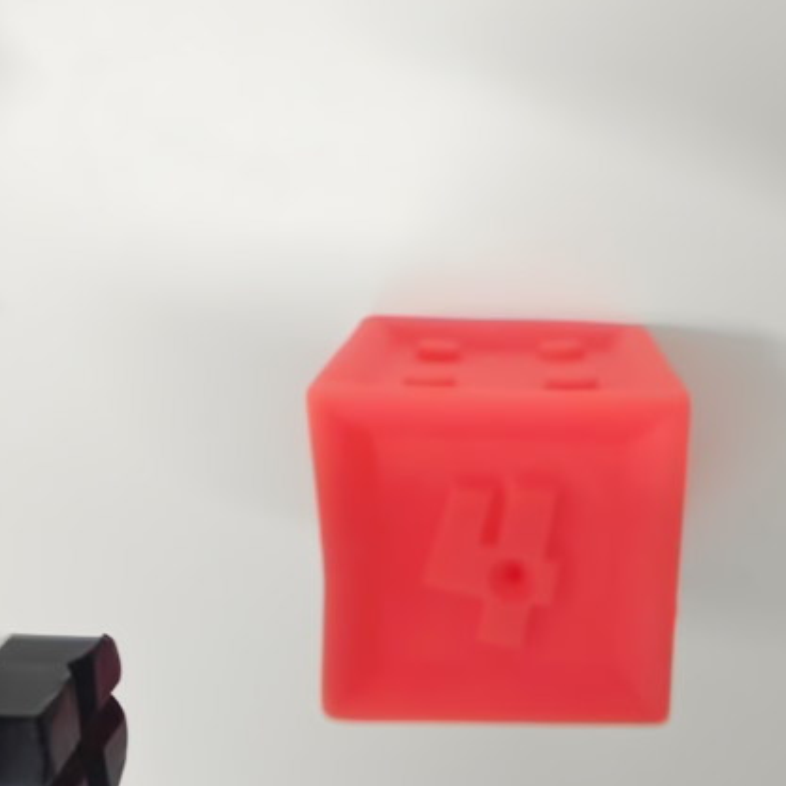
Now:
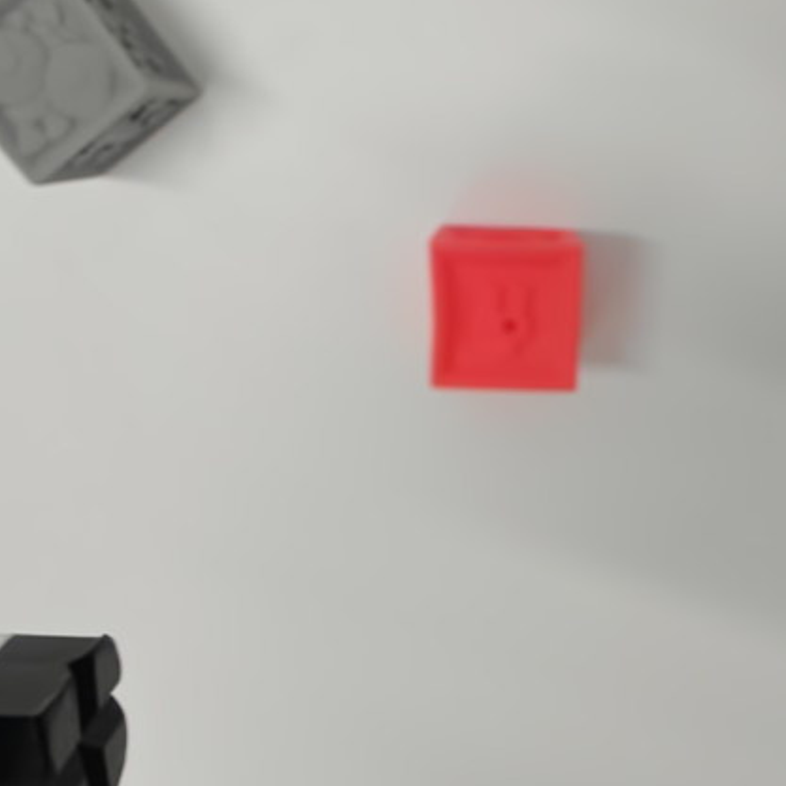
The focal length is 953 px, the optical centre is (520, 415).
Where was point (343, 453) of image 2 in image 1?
[178, 753]
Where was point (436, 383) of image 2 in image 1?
[332, 713]
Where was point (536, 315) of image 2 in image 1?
[572, 554]
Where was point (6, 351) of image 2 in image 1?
out of view
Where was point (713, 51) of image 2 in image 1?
out of view
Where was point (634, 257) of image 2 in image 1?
[772, 381]
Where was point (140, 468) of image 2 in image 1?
out of view
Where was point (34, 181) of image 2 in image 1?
out of view
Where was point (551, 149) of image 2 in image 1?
[602, 156]
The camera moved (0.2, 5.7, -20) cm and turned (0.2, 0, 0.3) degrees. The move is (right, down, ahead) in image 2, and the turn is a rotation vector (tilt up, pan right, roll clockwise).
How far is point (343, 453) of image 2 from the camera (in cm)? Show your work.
In image 1: (178, 753)
Lens distortion: small
Corrected for the turn = (178, 753) rotated by (-0.2, 0, -0.3) degrees = (179, 759)
Disparity in y = 759 - 453 = 306 px
Pixels from centre = 759 - 415 = 344 px
Depth = (focal length * move down - pixels from centre * move ahead) / disparity = (953 * 5.7 - 344 * (-20)) / 306 = (5432.1 - (-6880)) / 306 = 12312.1 / 306 = 40.2 cm
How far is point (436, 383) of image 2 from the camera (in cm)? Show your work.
In image 1: (332, 713)
Lens distortion: small
Corrected for the turn = (332, 713) rotated by (-0.2, 0, -0.3) degrees = (333, 718)
Disparity in y = 718 - 383 = 335 px
Pixels from centre = 718 - 415 = 303 px
Depth = (focal length * move down - pixels from centre * move ahead) / disparity = (953 * 5.7 - 303 * (-20)) / 335 = (5432.1 - (-6060)) / 335 = 11492.1 / 335 = 34.3 cm
